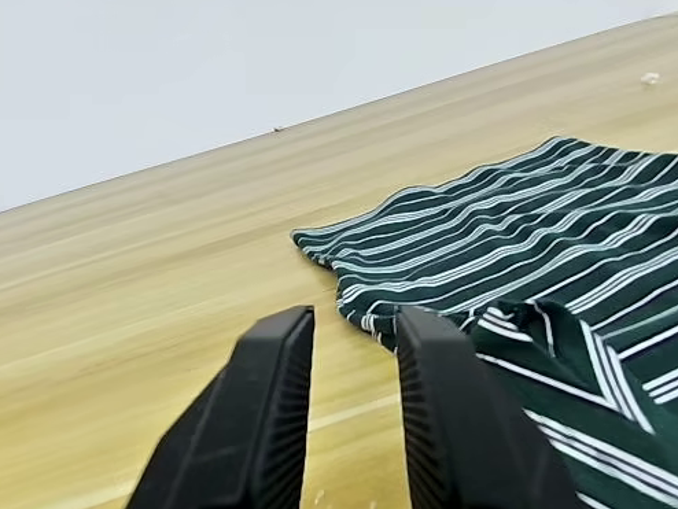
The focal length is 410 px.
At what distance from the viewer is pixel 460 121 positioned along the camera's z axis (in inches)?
21.56

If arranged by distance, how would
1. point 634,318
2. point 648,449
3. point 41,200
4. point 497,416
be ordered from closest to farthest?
point 497,416 < point 648,449 < point 634,318 < point 41,200

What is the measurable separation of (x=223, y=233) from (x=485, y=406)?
376 millimetres

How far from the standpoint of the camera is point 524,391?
0.162m

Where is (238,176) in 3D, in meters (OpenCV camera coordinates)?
(-0.134, -0.103, 0.556)

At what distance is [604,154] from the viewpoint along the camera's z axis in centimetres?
36.7

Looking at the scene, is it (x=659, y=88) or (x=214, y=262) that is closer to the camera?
(x=214, y=262)

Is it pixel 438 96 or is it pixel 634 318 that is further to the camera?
pixel 438 96

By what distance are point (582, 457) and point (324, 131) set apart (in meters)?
0.548

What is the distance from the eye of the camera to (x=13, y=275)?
44.0 centimetres

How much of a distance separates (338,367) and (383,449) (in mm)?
55

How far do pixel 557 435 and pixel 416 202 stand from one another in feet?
0.780

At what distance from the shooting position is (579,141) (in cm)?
39.6

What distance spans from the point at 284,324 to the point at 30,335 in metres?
0.338

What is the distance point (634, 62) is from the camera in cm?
58.5

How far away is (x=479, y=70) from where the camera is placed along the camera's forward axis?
777 mm

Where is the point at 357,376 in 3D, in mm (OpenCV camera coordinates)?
(10, 64, 213)

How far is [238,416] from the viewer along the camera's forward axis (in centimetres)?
6.0

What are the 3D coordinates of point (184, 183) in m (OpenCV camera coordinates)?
(-0.210, -0.096, 0.570)

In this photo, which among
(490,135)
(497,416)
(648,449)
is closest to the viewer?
(497,416)

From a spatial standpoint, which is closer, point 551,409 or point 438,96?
point 551,409

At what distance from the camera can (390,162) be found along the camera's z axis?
47.2 centimetres

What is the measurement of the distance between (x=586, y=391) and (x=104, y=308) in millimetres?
337
